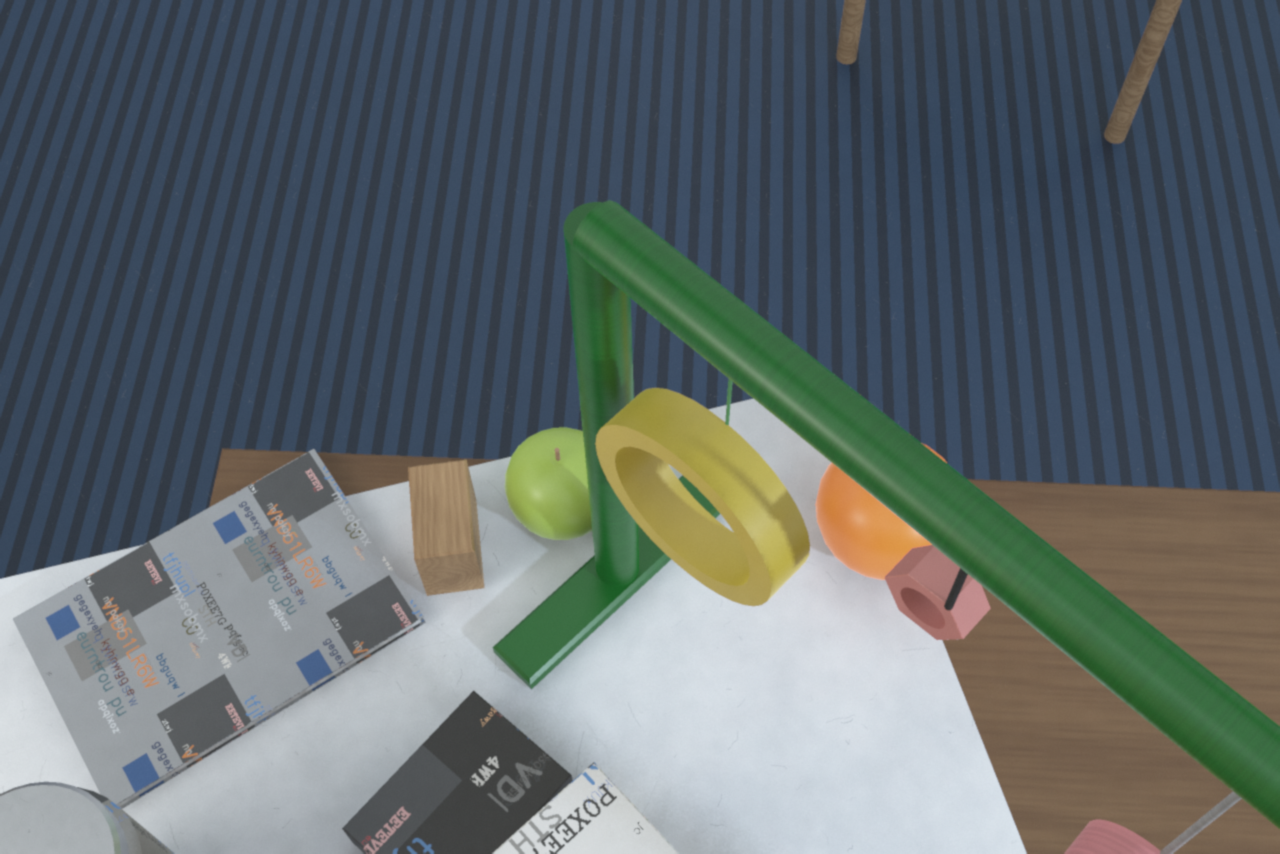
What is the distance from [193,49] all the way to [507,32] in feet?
1.457

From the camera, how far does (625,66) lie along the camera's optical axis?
204.0 cm

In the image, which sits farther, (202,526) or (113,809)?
(202,526)

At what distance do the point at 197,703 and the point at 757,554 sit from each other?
0.360 meters

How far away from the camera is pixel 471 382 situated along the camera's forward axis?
178.7 centimetres

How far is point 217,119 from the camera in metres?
2.001

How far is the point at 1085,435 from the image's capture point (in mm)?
1739

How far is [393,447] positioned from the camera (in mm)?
1743

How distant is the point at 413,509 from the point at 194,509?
1006 millimetres

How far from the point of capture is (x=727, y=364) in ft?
1.666

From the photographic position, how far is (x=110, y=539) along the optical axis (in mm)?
1687

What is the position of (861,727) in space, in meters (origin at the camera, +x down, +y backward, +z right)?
(0.159, -0.773, 0.117)

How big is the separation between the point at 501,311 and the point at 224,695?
1101mm

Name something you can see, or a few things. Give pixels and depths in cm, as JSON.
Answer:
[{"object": "block", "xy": [445, 527], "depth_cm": 77.7}]

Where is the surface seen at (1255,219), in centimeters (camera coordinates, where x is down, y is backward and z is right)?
(-26.9, -189.4, 79.8)

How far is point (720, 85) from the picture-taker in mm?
2020

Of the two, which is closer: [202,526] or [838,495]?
[838,495]

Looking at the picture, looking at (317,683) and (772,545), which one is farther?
(317,683)
